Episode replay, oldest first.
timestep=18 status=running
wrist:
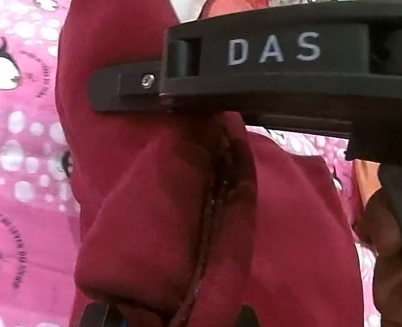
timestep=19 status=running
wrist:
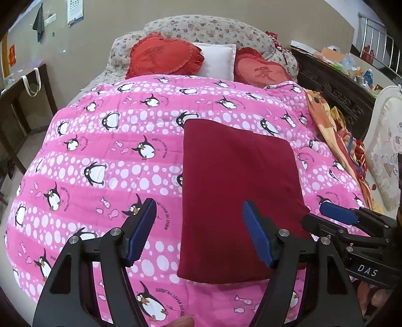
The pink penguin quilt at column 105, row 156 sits 10.9 inches from the camera.
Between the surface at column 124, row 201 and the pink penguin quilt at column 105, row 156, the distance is 4.5 inches.
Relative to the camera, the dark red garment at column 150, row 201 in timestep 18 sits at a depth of 3.8 inches.
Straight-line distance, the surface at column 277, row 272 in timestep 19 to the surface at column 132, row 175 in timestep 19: 10.5 inches.
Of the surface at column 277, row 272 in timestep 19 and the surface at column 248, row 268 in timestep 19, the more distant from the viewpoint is the surface at column 248, row 268 in timestep 19.
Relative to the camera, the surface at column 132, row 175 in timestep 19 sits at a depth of 10.4 inches.
